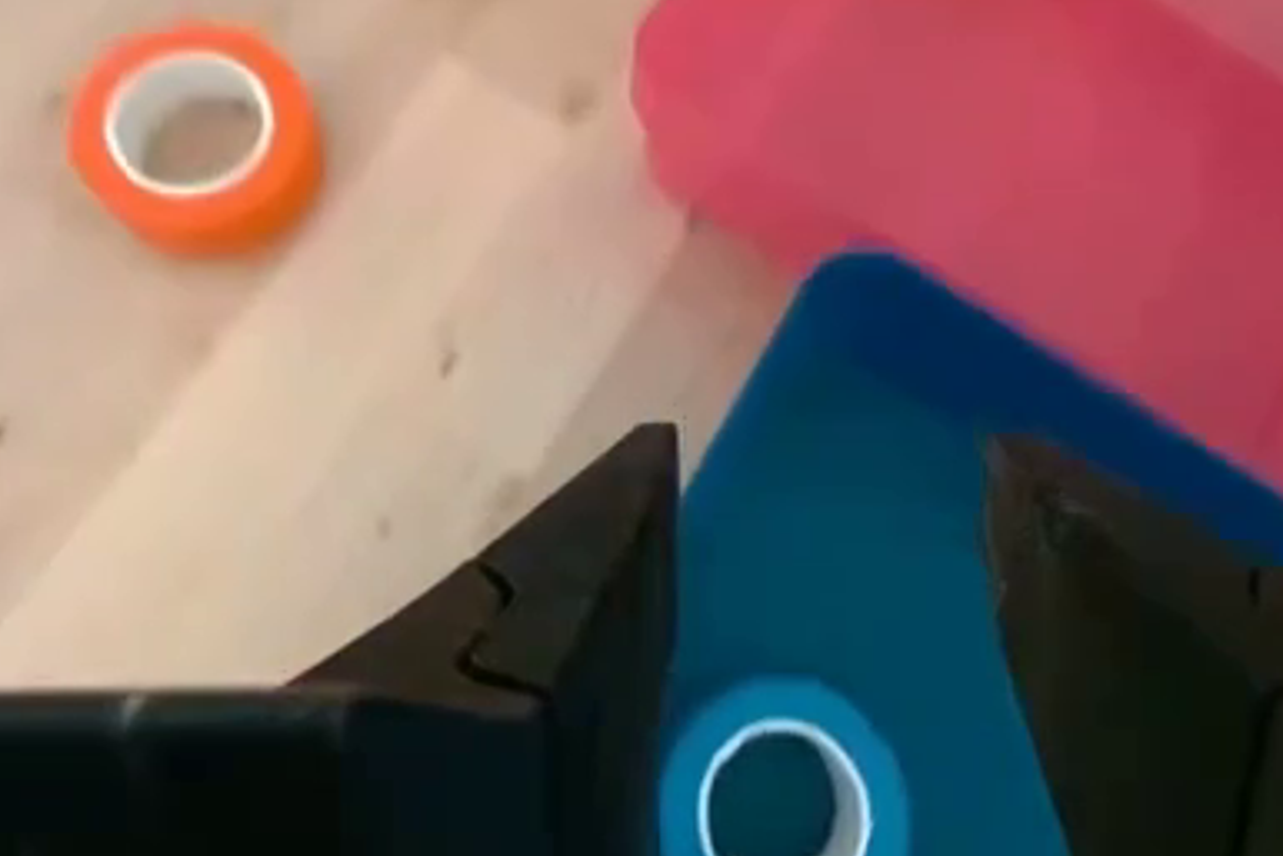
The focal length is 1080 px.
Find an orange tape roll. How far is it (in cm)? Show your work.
Position in the image: (168, 71)
Edges: (78, 172), (310, 111)
Size in pixels = sqrt((310 - 78)^2 + (172 - 111)^2) = 240 px
Real size ≈ 6.1 cm
Depth = focal length * real size / size in pixels = 1080 * 6.1 / 240 = 27.4 cm
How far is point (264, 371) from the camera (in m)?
0.30
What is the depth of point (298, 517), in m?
0.29
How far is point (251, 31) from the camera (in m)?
0.33
